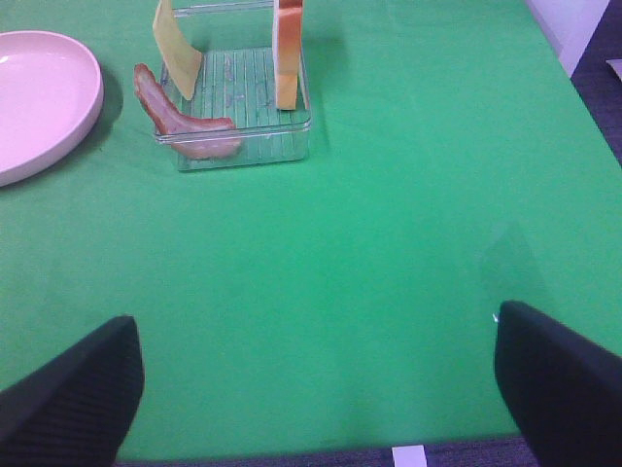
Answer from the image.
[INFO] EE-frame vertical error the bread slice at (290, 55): 5.1 centimetres up
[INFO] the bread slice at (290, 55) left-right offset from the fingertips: 1.1 centimetres left
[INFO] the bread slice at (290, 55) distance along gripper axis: 35.1 centimetres
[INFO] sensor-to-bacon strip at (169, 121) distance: 41.8 centimetres
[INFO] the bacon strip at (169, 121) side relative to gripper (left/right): Left
